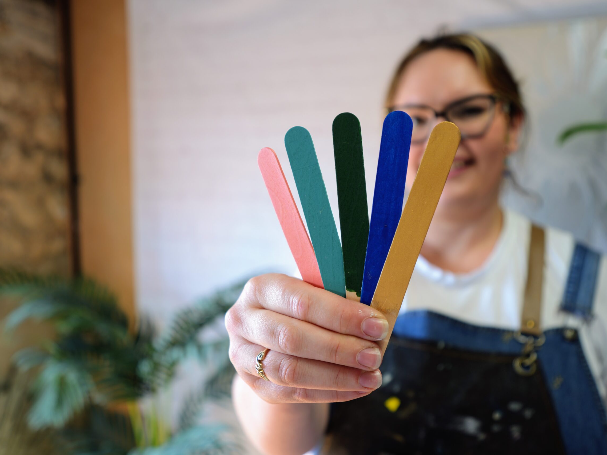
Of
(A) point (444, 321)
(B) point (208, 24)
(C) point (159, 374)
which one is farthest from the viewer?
(B) point (208, 24)

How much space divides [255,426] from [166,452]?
0.83m

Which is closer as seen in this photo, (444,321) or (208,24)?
(444,321)

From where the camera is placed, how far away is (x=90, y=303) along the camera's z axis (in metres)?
1.65

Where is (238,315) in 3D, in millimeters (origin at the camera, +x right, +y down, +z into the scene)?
(-65, 88, 428)

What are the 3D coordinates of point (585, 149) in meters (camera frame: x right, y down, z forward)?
(0.86, -0.24, 1.27)

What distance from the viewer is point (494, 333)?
829 mm

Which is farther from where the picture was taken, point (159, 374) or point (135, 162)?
point (135, 162)

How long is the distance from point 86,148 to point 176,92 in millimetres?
611

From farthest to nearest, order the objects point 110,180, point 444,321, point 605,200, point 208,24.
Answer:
point 110,180 > point 208,24 > point 605,200 > point 444,321

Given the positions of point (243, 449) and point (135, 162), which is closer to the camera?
point (243, 449)

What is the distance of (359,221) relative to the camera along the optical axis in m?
0.38

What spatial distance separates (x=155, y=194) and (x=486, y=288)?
1.58 metres

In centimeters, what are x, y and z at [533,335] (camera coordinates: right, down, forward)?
(45, 21, 82)

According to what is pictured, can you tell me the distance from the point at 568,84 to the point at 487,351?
0.93 meters

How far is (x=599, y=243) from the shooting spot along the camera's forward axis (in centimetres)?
128

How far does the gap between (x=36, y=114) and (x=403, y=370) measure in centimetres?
202

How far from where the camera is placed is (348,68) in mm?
1588

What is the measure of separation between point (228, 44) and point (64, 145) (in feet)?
3.35

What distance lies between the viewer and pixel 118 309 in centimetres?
175

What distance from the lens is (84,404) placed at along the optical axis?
1.99 meters

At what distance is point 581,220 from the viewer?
129 centimetres

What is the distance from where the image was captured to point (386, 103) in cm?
96
